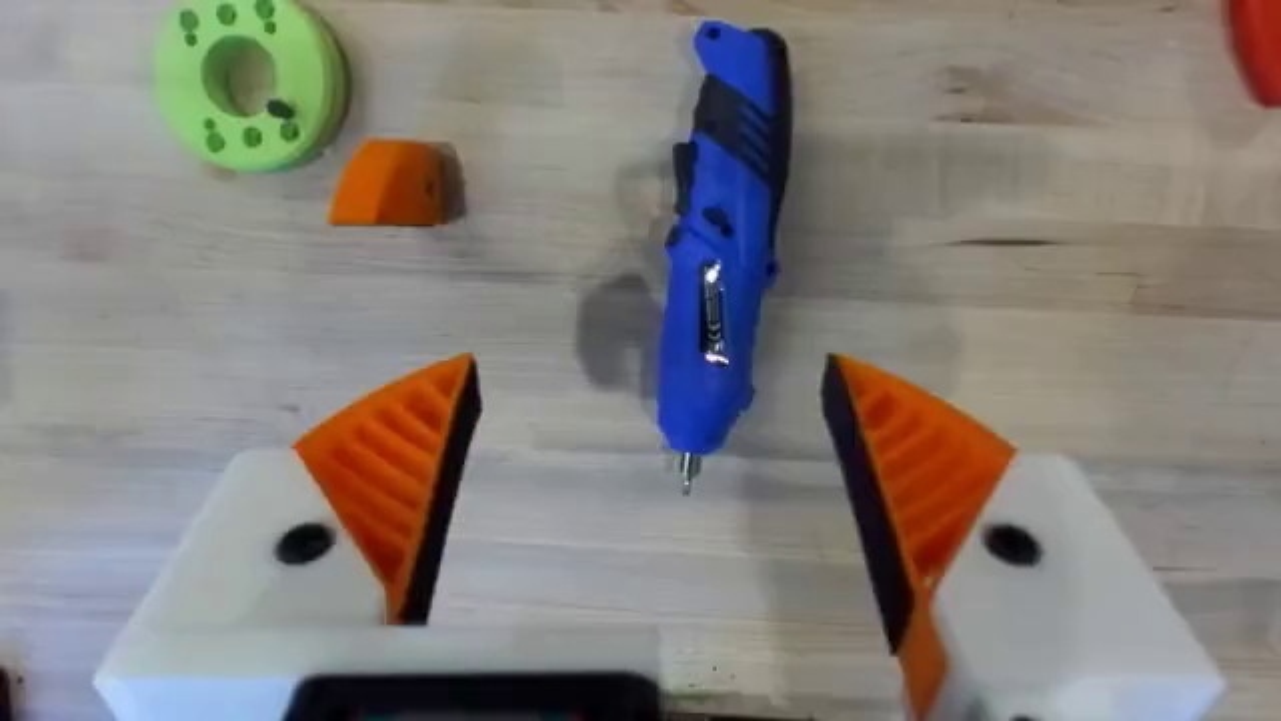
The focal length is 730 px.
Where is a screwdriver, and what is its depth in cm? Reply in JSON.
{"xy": [723, 239], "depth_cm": 33.8}
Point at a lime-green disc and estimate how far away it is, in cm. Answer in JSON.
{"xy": [253, 81], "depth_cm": 37.0}
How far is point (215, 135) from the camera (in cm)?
36.1
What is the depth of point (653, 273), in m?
0.383
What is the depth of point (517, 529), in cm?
41.0
